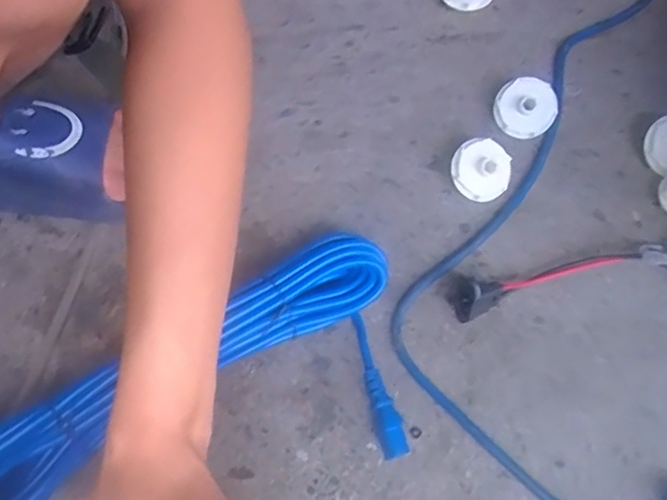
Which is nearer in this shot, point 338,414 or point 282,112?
point 338,414

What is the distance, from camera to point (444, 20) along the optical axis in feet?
2.047

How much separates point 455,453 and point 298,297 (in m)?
0.164

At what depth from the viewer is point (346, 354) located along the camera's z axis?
1.529 feet

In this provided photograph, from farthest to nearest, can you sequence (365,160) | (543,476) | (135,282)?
(365,160) → (543,476) → (135,282)

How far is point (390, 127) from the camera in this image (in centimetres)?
56.1

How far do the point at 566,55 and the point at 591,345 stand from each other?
295 mm

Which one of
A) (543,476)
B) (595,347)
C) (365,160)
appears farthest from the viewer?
(365,160)

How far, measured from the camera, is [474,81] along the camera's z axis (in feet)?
1.907

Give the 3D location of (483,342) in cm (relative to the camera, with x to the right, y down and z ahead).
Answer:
(11.8, 7.4, 46.8)

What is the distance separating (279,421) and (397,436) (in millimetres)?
91

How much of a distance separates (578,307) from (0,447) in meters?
0.449

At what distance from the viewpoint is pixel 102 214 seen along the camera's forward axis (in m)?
0.497

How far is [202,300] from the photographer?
0.957 ft

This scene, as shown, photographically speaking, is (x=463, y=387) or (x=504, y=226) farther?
(x=504, y=226)

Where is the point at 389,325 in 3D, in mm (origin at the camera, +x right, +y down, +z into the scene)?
(45, 62, 477)

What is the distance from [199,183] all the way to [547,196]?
0.354 metres

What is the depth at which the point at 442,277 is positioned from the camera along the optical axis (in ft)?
1.613

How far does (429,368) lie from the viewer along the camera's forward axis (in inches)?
18.26

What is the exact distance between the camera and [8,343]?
47.6 cm

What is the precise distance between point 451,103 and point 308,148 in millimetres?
149

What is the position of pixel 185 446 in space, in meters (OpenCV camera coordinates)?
(-0.071, 0.094, 0.273)

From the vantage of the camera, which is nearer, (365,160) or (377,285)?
(377,285)
